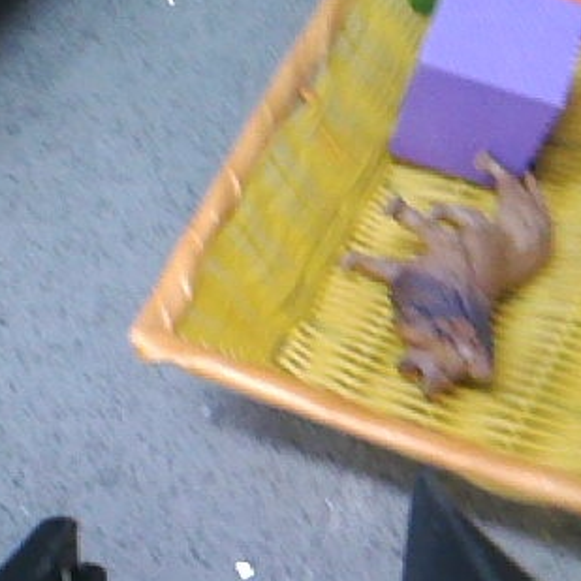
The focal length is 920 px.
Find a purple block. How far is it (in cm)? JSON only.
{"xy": [491, 81], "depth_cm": 36.6}
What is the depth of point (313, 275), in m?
0.38
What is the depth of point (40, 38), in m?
0.50
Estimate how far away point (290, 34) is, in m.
0.49
